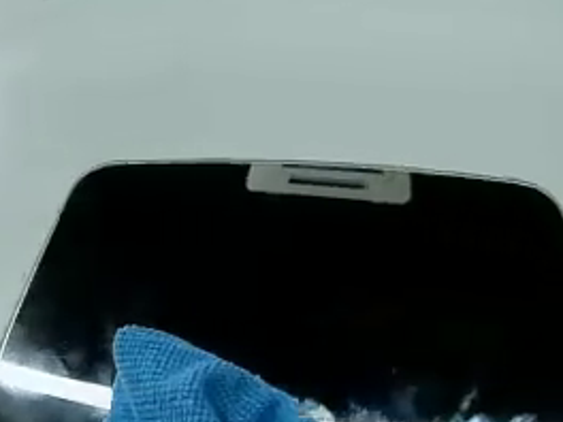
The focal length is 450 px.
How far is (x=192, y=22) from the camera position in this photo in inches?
12.71

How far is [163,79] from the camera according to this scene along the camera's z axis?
273 millimetres

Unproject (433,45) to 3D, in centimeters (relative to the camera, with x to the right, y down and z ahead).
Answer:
(10.1, -10.8, 26.6)

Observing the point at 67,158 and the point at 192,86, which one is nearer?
the point at 67,158

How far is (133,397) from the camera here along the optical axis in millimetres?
109

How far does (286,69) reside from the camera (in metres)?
0.260

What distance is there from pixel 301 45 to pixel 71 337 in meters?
0.220

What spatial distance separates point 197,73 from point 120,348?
7.80 inches

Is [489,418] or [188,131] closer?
[489,418]

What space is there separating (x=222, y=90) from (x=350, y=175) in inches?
4.06

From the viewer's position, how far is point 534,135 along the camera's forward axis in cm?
20.9

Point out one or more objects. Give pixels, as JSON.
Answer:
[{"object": "mirror", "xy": [312, 282]}]

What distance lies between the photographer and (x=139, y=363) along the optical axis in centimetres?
11.5

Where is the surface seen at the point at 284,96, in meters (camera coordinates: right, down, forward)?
(0.003, -0.063, 0.243)

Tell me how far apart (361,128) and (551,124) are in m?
0.111

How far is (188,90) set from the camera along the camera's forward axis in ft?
0.852

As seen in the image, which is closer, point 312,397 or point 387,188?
point 312,397

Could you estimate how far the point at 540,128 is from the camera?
0.211 m
